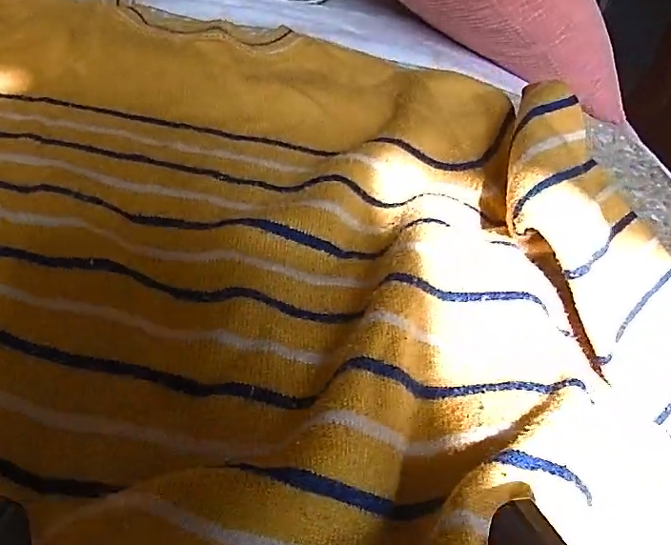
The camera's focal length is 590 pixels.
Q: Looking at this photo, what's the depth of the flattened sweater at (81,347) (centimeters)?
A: I'd say 16.4 cm.
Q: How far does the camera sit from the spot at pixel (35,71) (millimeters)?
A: It's 284 mm away.
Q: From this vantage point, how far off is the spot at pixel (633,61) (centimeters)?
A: It's about 267.7 cm away.
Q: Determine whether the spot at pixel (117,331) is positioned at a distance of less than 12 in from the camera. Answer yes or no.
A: yes
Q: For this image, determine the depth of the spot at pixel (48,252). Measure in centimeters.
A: It's 18.8 cm away.
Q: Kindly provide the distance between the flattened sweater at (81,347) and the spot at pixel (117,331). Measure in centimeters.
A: The distance is about 1.3 cm.
